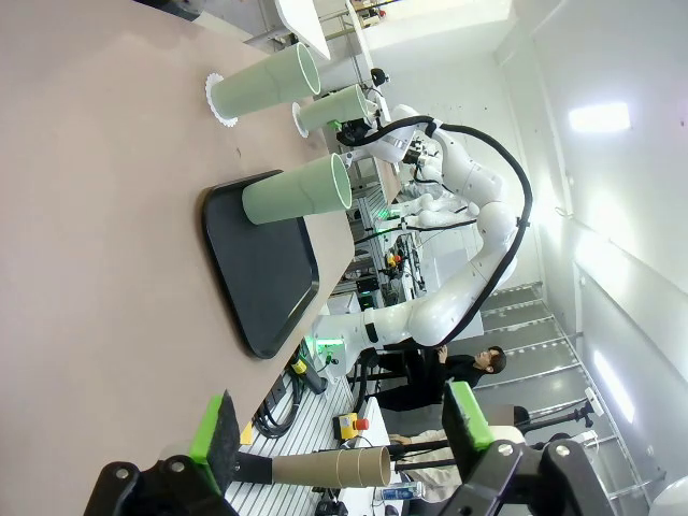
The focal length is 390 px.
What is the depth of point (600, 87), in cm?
243.3
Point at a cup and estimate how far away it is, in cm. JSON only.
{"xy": [316, 187], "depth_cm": 54.9}
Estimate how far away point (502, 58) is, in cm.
431.5
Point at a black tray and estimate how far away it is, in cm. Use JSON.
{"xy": [266, 266], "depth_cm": 63.3}
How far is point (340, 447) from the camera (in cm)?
113.7
